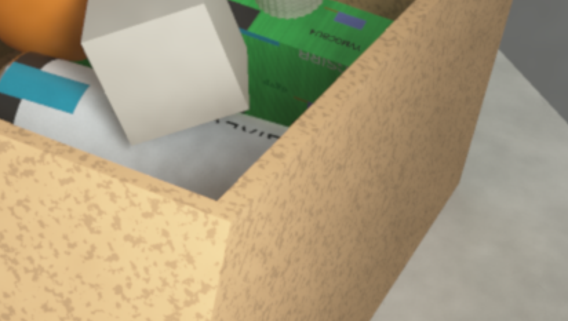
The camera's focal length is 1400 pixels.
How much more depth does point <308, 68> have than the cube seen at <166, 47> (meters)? 0.148
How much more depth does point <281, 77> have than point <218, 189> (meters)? 0.133
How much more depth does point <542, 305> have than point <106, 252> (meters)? 0.292
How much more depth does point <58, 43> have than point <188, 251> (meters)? 0.223
